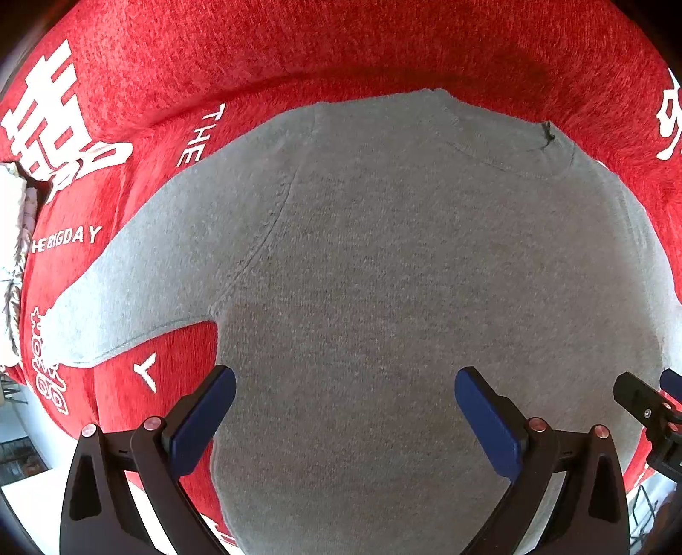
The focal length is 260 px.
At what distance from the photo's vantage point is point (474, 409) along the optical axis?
0.085 metres

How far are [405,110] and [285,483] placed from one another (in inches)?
12.16

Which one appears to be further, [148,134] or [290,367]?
[148,134]

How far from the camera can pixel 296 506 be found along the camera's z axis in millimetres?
141

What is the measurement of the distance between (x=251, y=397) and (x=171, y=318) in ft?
0.303

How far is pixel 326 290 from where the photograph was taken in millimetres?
168

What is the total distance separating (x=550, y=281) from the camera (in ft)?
0.487

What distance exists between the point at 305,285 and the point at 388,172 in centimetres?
10.1

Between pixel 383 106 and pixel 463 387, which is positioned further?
pixel 383 106

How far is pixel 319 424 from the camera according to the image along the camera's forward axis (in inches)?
6.01

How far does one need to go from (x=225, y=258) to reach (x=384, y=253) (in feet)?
0.377

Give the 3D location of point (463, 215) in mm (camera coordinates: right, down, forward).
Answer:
(86, -50, 165)

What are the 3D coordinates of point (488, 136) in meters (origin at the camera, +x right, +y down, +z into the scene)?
(0.128, -0.131, 0.175)

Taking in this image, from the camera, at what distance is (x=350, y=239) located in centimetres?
17.1

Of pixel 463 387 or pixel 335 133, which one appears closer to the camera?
pixel 463 387

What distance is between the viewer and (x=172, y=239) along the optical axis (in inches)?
7.55

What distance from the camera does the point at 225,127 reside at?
0.706 ft

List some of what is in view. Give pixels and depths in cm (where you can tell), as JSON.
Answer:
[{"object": "small grey sweater", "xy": [383, 264], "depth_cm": 16.5}, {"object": "red fuzzy cloth", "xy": [255, 51]}]
